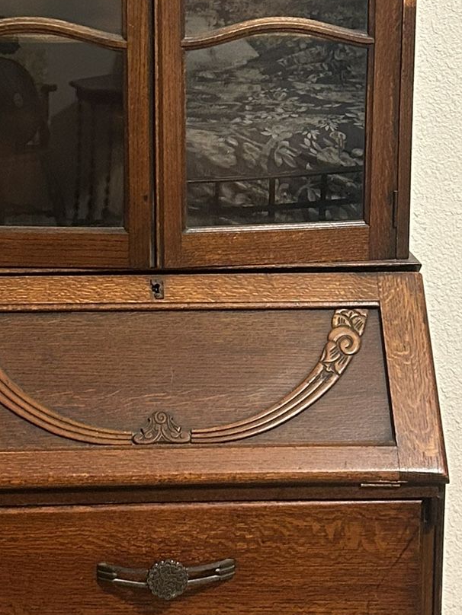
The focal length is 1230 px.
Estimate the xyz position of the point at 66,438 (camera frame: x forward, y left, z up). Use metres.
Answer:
(1.57, 0.21, -0.16)

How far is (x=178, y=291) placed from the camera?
164cm

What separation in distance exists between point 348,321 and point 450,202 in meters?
0.35

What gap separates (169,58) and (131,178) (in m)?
0.16

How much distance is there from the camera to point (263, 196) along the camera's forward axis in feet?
5.41

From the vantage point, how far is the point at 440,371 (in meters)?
1.96

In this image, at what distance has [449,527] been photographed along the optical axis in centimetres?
202

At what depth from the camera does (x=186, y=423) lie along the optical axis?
5.23 ft

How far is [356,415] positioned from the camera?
1618 mm

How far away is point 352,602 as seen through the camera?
1.63 metres

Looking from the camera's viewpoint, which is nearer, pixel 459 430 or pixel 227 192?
pixel 227 192

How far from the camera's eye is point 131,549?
1581mm

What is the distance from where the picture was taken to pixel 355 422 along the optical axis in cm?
162

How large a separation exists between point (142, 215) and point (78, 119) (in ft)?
0.50

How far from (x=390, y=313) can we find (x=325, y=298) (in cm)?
9

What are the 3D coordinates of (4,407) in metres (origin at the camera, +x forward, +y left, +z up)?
(1.58, 0.29, -0.13)

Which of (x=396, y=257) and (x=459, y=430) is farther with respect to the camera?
(x=459, y=430)

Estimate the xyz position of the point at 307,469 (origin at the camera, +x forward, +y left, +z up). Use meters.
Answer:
(1.57, -0.10, -0.20)

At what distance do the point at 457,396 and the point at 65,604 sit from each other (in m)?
0.73

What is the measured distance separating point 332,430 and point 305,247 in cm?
24

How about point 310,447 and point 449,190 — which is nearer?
point 310,447
